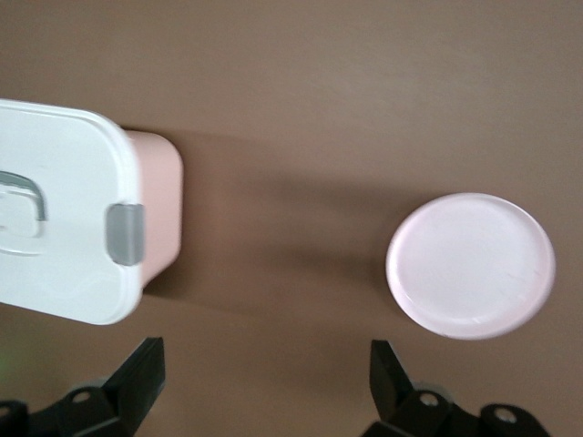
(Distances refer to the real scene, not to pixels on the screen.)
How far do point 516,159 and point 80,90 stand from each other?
0.590 m

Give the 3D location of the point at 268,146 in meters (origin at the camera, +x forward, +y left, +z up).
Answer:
(0.465, 0.034, 0.098)

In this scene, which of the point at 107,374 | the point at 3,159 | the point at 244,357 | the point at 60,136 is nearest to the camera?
the point at 60,136

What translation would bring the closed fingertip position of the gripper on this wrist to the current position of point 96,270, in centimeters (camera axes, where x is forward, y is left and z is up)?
(22.2, 20.7, 0.4)

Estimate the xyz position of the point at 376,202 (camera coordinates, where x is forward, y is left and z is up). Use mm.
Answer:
(449, -105, 23)

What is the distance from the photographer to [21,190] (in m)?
0.383

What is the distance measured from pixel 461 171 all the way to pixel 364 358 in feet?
0.936

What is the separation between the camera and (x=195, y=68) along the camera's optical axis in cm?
46.5

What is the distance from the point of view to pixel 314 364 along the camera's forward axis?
1.713 ft

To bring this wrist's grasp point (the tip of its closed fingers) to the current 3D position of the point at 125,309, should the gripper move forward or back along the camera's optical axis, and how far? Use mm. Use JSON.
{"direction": "forward", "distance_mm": 228}

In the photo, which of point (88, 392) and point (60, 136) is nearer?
point (88, 392)

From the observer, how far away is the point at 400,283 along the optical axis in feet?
1.503

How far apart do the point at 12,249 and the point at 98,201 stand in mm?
143

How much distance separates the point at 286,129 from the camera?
455 millimetres

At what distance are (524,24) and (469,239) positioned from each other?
24.2 cm

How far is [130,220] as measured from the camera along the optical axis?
36.1cm

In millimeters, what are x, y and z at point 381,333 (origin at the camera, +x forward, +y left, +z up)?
(487, -121, -157)

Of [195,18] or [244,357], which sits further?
[244,357]

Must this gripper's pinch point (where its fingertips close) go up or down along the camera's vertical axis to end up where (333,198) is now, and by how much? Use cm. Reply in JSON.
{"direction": "up", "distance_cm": 8.9}

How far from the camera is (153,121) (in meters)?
0.495

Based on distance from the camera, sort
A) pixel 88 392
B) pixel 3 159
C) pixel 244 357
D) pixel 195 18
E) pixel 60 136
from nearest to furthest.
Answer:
1. pixel 88 392
2. pixel 60 136
3. pixel 3 159
4. pixel 195 18
5. pixel 244 357

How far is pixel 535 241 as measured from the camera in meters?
0.407

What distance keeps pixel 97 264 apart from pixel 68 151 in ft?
0.402

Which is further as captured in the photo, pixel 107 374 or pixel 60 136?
pixel 107 374

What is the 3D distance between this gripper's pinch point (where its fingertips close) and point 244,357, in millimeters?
419

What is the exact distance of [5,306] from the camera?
64.8 centimetres

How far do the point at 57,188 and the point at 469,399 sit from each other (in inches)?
22.63
